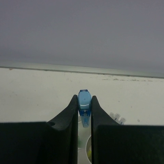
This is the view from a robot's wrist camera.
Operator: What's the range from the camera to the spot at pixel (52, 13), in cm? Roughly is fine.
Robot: 30 cm
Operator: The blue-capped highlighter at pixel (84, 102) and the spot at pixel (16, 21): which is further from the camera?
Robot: The spot at pixel (16, 21)
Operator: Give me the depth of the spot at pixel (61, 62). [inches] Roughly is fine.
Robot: 18 in
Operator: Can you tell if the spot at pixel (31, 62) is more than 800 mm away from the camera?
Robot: No
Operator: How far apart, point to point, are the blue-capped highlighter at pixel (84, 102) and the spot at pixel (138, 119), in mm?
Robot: 337 mm
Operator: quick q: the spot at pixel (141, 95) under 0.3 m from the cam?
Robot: No
